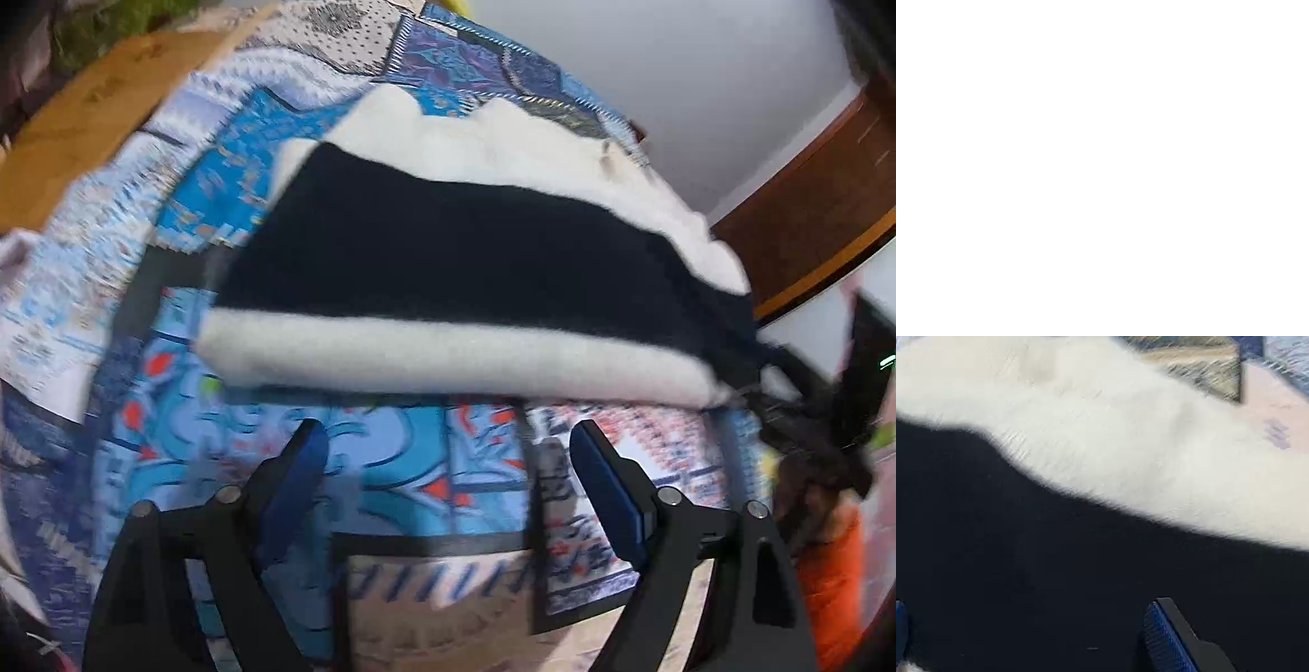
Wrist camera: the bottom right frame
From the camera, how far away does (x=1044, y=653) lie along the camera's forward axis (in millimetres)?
110

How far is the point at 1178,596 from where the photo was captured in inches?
5.21

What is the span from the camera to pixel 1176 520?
0.156 meters

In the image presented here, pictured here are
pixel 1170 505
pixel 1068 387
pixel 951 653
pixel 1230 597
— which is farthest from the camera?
pixel 1068 387

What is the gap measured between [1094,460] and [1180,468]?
0.038 metres

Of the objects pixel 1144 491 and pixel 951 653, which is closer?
pixel 951 653

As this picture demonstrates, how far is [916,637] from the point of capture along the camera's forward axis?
0.105m

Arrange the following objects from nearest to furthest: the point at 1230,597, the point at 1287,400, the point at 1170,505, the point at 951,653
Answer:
the point at 951,653
the point at 1230,597
the point at 1170,505
the point at 1287,400

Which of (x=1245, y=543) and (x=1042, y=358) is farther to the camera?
(x=1042, y=358)

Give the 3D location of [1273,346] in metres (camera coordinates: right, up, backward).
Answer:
(0.238, 0.205, -0.466)

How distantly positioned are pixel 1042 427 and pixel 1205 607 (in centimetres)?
10.4

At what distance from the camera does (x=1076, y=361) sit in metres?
0.235

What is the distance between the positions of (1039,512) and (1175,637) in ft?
0.239

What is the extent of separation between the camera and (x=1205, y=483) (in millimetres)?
167

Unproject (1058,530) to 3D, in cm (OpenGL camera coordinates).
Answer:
(-1.6, -1.0, -14.3)

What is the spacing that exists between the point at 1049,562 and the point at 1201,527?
6.3 centimetres

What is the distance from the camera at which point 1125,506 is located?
0.157 meters

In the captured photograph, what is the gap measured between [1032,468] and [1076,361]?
0.340ft

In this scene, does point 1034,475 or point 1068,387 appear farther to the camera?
point 1068,387

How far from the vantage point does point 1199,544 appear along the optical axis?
14.9 centimetres

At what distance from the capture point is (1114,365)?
23.5cm

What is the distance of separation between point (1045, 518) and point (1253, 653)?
8.9 cm

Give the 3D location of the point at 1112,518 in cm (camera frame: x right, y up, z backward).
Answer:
(0.4, -0.6, -15.1)
